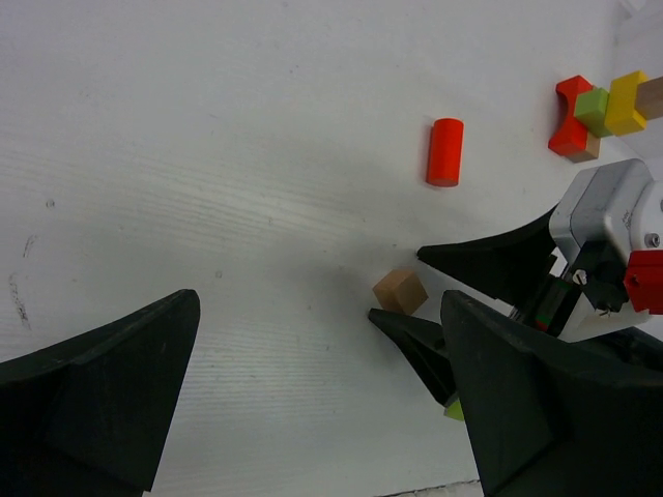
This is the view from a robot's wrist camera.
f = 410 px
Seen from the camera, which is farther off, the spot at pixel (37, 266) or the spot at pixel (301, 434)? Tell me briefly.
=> The spot at pixel (301, 434), by depth.
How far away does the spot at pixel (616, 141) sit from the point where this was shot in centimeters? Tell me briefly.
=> 49.5 centimetres, roughly.
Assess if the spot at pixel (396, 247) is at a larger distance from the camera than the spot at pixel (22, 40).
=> yes
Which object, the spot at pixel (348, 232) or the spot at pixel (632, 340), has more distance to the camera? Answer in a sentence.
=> The spot at pixel (348, 232), it's more distant.
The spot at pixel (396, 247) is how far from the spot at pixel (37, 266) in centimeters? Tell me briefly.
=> Somewhere around 22.3 centimetres.
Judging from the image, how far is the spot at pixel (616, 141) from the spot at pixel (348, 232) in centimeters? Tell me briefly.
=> Just about 41.6 centimetres.
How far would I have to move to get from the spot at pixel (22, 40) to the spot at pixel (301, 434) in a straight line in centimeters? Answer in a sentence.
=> I'd say 26.7 centimetres.
